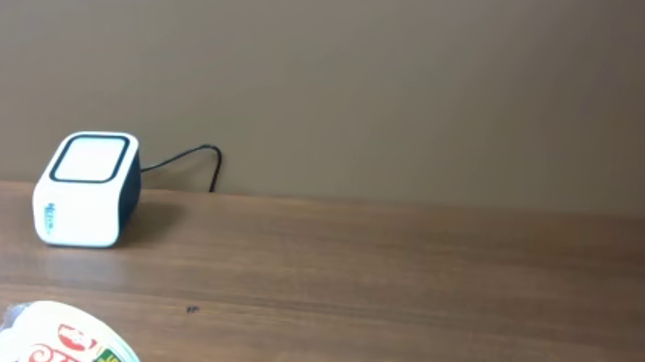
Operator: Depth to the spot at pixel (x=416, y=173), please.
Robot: 24.6 inches
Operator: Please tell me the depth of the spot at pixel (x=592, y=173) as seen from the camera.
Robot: 24.6 inches
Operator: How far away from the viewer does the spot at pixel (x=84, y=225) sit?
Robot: 18.7 inches
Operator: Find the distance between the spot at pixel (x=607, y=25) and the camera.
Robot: 22.1 inches
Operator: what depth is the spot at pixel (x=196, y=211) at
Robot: 22.7 inches
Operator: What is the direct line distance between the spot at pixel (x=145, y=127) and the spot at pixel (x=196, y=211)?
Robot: 5.0 inches
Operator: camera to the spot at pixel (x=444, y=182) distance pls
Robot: 24.8 inches
